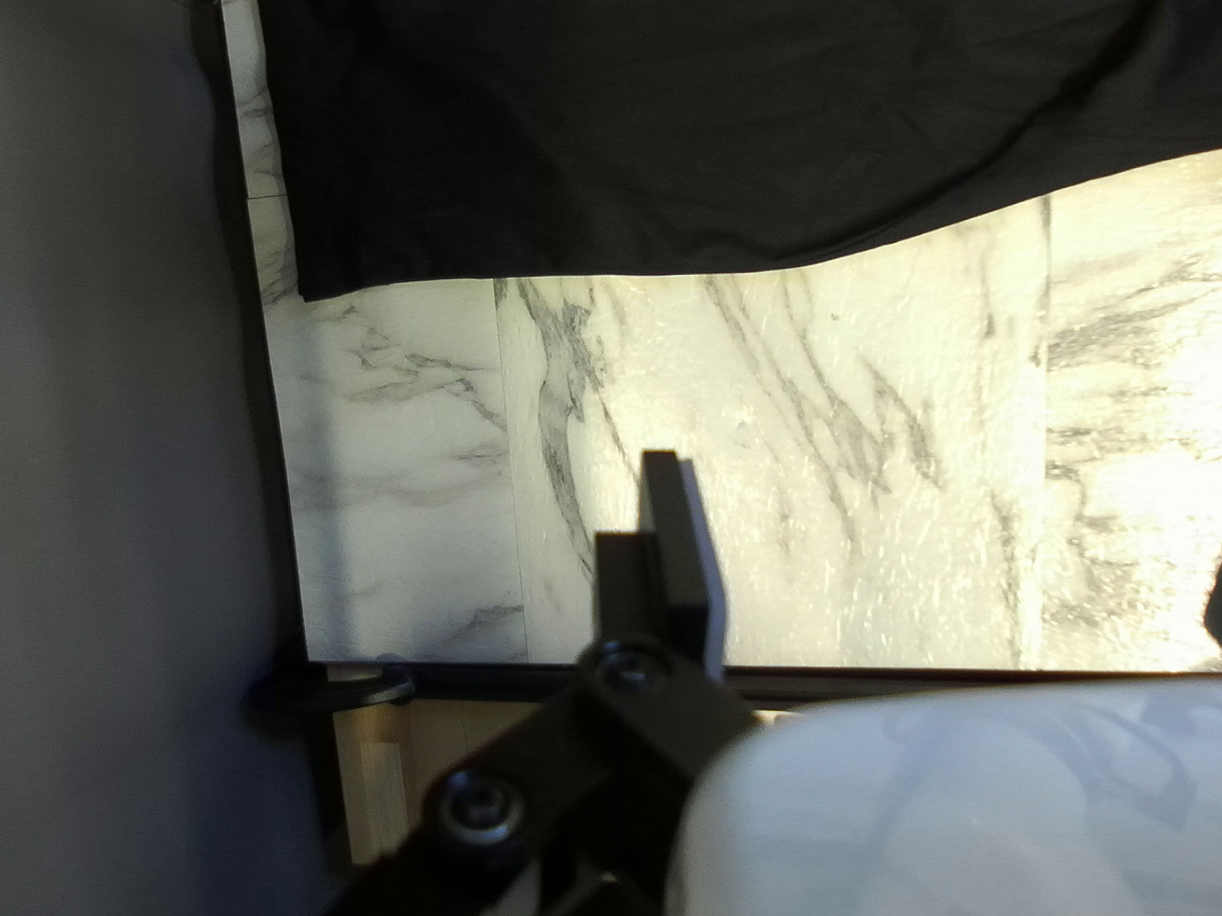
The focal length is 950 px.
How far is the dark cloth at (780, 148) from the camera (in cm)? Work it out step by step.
True size: about 50.7 cm
Edge pixels: (282, 148), (1213, 148)
Size in the image = 1213 - 282 = 931 px
Depth = focal length * true size / size in the image = 950 * 50.7 / 931 = 51.7 cm
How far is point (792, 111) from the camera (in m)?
0.511
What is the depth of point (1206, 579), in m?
0.515
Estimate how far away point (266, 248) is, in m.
0.596
